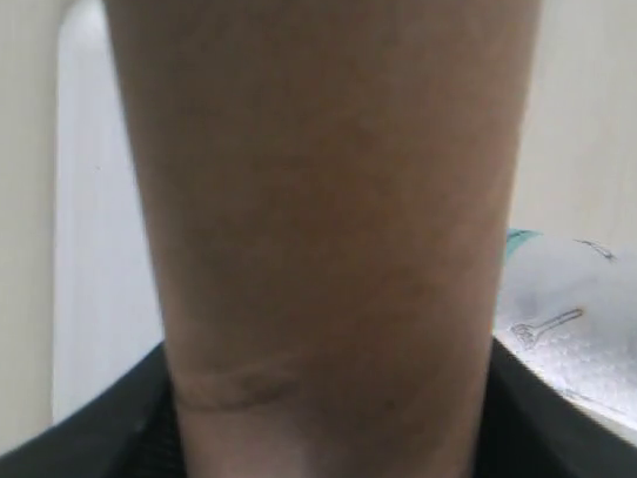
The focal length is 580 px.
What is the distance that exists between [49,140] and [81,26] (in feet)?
0.17

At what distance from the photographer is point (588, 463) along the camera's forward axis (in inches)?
2.79

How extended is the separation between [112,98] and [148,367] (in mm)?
207

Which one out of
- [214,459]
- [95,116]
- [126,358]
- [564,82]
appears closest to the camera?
[214,459]

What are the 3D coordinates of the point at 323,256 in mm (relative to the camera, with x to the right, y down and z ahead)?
(1, 2, 67)

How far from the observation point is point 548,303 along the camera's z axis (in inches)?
11.07

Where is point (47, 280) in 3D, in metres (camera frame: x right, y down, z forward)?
(-0.123, 0.018, 0.271)

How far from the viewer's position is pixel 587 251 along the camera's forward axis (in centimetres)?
28.2

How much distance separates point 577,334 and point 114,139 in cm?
23.3

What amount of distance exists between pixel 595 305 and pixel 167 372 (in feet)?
0.74

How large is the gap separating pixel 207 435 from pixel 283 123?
50 millimetres

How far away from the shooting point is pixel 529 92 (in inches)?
16.14

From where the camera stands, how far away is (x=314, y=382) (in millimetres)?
75

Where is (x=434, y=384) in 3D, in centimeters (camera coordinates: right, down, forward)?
(1.6, 2.0, 8.1)

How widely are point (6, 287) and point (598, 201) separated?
1.395 feet

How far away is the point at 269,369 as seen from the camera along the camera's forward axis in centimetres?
7.5

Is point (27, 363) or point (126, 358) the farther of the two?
point (126, 358)

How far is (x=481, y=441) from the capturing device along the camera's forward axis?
3.80 inches

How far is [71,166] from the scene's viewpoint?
0.27 m

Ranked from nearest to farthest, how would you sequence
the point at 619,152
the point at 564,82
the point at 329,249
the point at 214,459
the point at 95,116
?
the point at 329,249 < the point at 214,459 < the point at 95,116 < the point at 564,82 < the point at 619,152

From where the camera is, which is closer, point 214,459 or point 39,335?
point 214,459

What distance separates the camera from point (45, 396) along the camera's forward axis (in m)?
0.28
